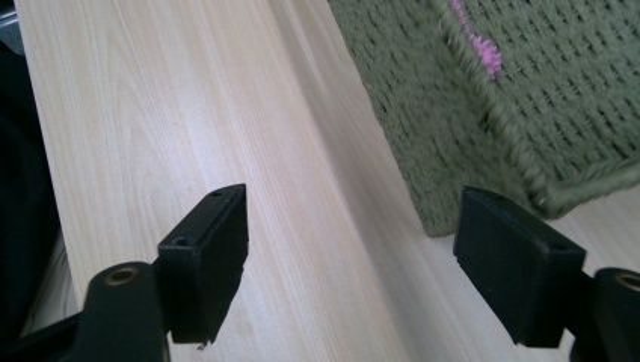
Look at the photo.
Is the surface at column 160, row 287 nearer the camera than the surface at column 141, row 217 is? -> Yes
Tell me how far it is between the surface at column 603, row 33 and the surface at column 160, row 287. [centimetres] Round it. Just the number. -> 30
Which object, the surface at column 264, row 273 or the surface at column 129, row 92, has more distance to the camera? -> surface at column 129, row 92
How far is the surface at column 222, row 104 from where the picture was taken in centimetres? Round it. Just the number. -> 24
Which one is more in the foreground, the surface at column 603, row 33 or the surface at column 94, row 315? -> surface at column 94, row 315
